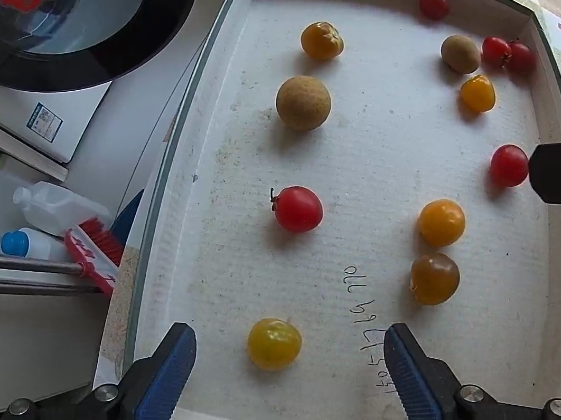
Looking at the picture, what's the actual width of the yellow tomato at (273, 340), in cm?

2.1 centimeters

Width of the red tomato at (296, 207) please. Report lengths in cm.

2.0 centimeters

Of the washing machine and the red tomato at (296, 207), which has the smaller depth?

the red tomato

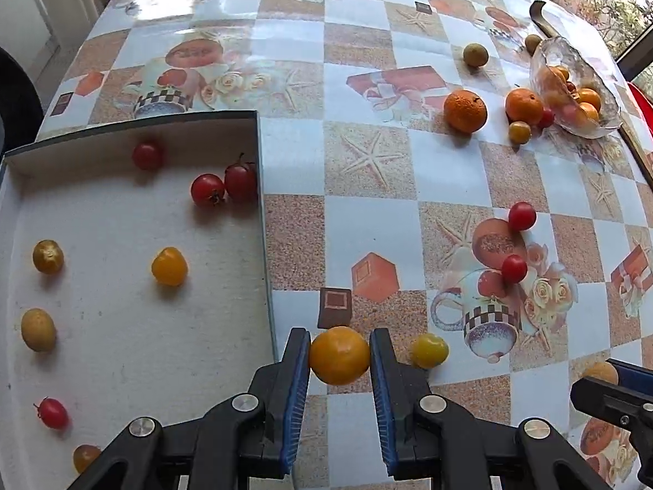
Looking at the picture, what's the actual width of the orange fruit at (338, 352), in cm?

2.1 centimeters

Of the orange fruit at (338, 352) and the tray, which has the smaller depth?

the orange fruit

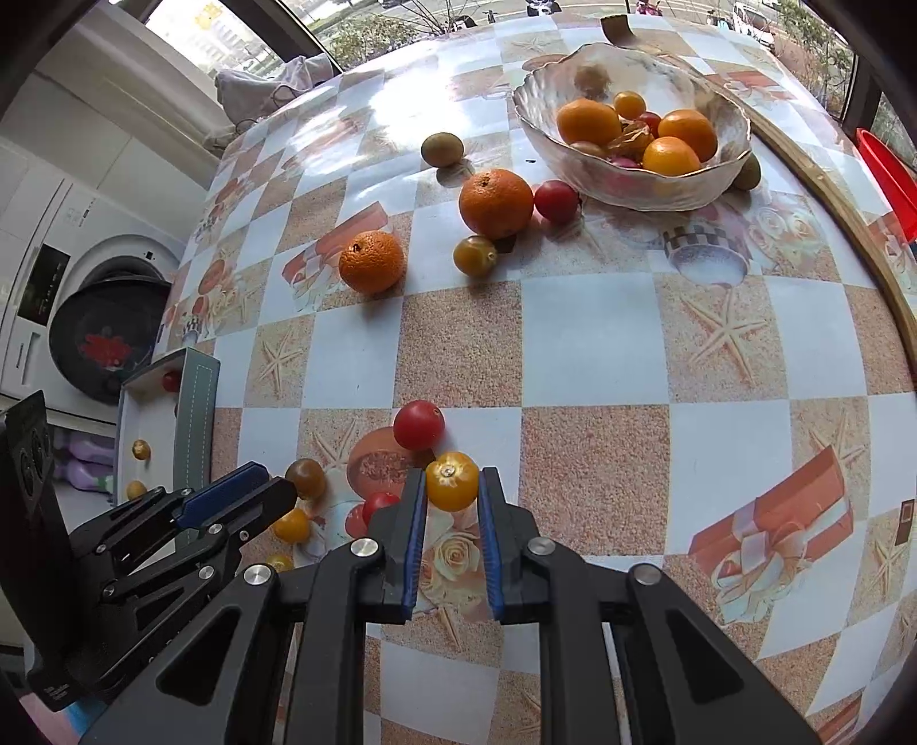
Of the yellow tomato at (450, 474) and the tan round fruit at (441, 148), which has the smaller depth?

the yellow tomato

